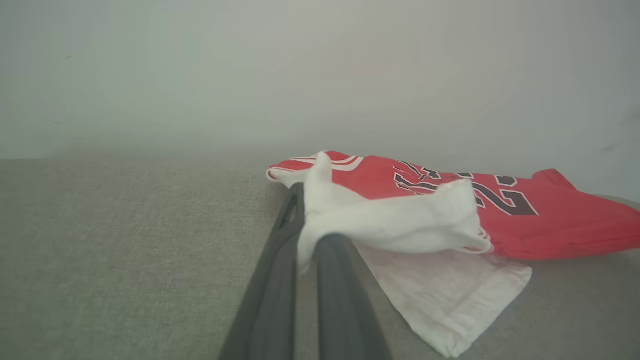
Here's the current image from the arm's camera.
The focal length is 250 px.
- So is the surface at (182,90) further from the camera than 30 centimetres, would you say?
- Yes.
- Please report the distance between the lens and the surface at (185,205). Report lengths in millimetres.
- 229 millimetres.
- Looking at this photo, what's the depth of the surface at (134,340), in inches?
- 5.5 inches.
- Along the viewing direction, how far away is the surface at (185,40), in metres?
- 0.342 metres.
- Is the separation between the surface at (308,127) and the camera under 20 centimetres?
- No.
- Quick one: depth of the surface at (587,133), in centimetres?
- 47.2 centimetres.
